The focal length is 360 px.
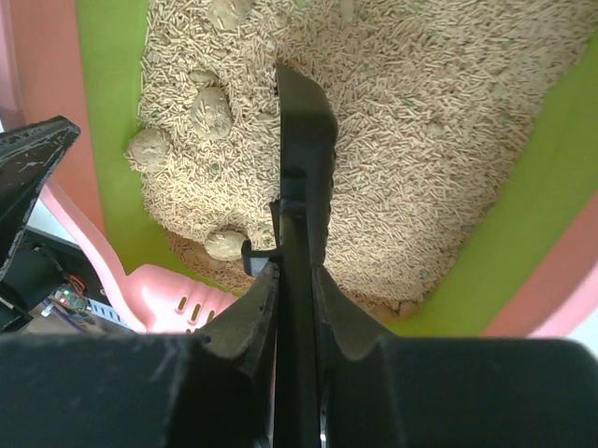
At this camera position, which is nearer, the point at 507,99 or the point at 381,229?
the point at 507,99

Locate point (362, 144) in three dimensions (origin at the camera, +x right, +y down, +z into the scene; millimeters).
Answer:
(39, -52, 230)

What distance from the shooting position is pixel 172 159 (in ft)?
0.895

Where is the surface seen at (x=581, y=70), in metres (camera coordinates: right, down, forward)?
(0.144, -0.080, 0.185)

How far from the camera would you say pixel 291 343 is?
106mm

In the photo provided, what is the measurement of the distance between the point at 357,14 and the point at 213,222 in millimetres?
182

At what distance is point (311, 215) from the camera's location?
0.169m

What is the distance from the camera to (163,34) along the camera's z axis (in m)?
0.230

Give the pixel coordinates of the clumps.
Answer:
(213, 111)

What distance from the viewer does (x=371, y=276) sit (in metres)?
0.295

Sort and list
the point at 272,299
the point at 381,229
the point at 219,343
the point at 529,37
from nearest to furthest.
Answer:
the point at 219,343, the point at 272,299, the point at 529,37, the point at 381,229

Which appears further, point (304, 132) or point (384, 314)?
point (384, 314)

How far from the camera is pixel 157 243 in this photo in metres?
0.310

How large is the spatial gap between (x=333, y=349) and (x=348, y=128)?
7.30 inches

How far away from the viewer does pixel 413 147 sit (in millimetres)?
229

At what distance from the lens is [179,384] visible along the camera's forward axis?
34 millimetres

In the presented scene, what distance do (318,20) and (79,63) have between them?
0.458 feet

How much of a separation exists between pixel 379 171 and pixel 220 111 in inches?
4.62
